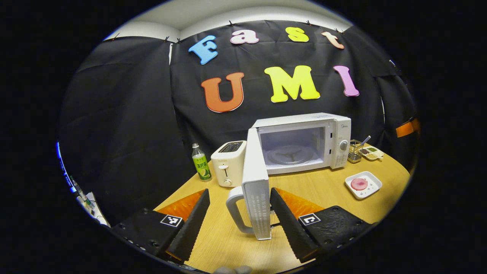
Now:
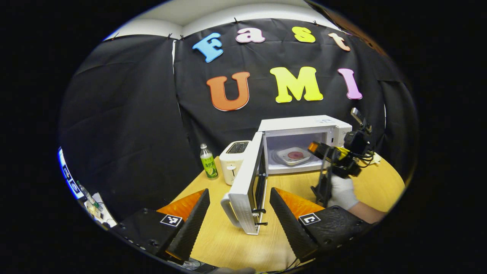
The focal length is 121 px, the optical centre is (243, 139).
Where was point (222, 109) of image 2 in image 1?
[216, 111]
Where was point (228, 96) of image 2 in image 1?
[222, 97]
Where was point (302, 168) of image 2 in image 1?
[301, 167]
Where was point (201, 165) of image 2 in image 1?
[194, 167]
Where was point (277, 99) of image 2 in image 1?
[273, 99]
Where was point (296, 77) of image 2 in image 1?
[291, 76]
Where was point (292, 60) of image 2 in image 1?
[287, 60]
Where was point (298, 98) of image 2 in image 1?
[294, 97]
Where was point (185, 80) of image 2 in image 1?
[180, 82]
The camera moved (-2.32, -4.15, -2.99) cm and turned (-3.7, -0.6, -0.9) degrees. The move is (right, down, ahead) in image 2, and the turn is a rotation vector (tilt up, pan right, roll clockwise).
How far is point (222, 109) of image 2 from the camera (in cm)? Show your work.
In image 1: (216, 111)
Lens distortion: small
Without the rotation = (216, 111) rotated by (3.7, 0.6, 0.9) degrees = (217, 102)
Disparity in y = 102 - 109 = -7 px, too small to triangulate
Depth by eye ≈ 79.1 cm
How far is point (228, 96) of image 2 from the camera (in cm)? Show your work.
In image 1: (222, 97)
Lens distortion: too large to triangulate
Depth by eye ≈ 77.1 cm
